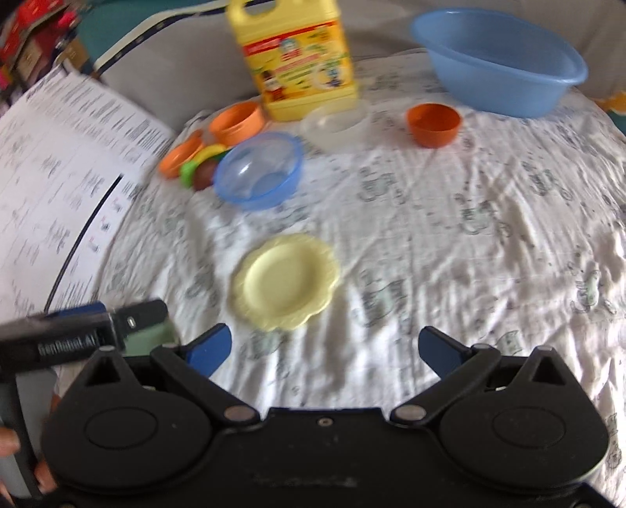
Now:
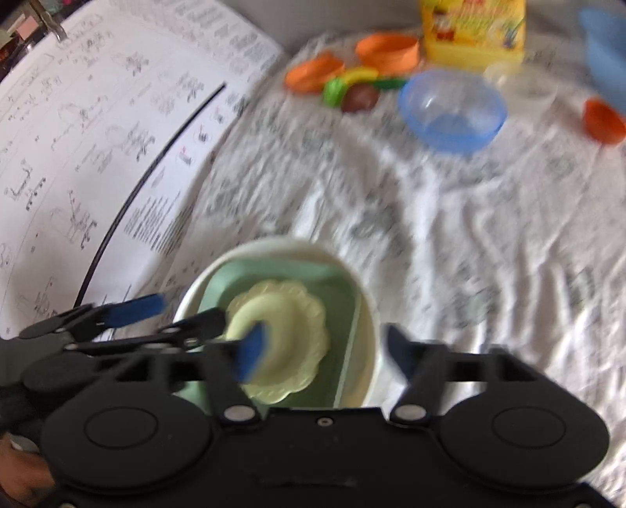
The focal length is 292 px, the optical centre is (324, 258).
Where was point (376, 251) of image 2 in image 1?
[201, 305]
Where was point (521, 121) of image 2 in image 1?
[338, 157]
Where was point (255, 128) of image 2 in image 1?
[139, 214]
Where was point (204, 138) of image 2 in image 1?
[106, 227]
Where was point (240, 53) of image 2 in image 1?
[133, 143]
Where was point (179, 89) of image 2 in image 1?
[85, 185]
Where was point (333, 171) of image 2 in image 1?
[181, 245]
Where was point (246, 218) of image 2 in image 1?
[127, 293]
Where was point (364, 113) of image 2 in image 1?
[210, 188]
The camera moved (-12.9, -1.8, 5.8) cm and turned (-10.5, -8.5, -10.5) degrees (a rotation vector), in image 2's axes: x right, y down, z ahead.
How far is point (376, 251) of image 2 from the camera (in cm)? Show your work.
In image 1: (201, 305)
Lens distortion: too large to triangulate
Estimated depth ≈ 23.5 cm
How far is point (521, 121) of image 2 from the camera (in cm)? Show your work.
In image 1: (338, 157)
Lens distortion: too large to triangulate
Estimated depth ≈ 24.8 cm
